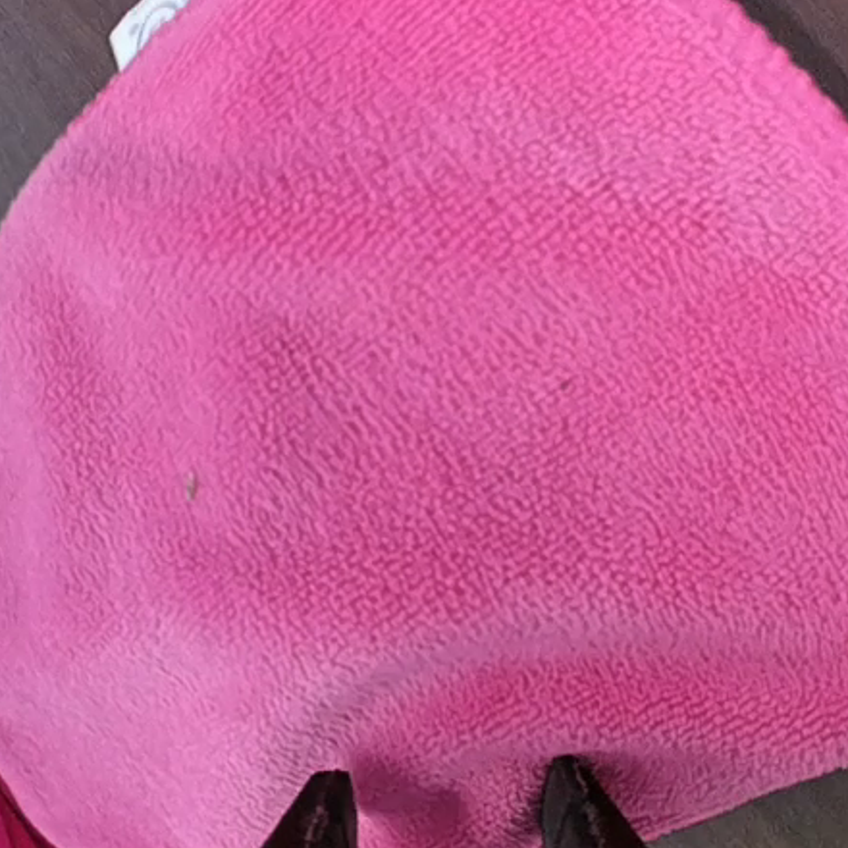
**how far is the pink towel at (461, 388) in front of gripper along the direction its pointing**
About 1.7 cm

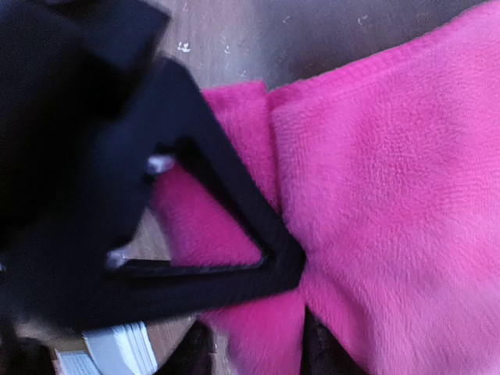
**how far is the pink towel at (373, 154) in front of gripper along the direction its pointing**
About 1.2 cm

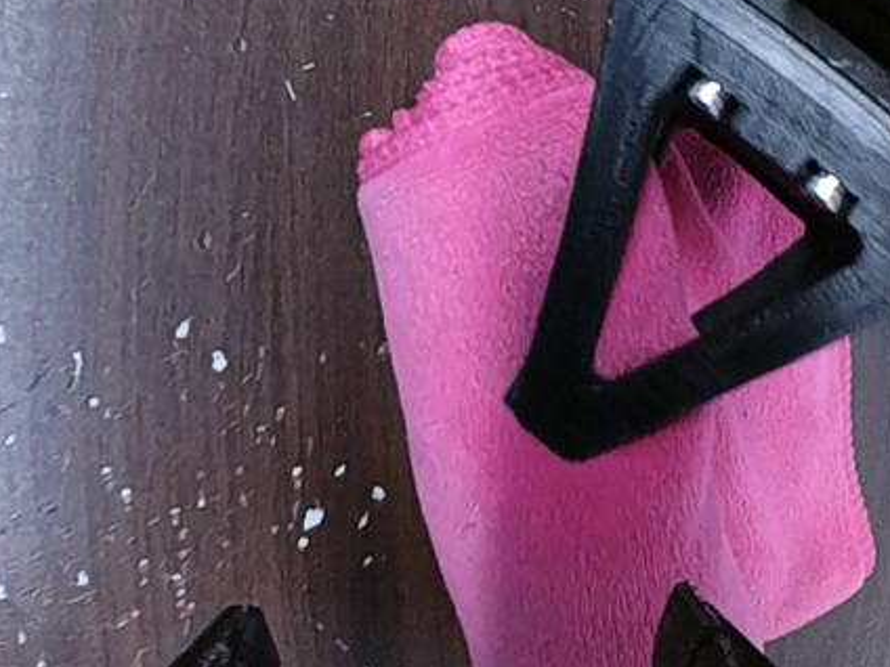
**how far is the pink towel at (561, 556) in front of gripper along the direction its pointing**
About 2.3 cm

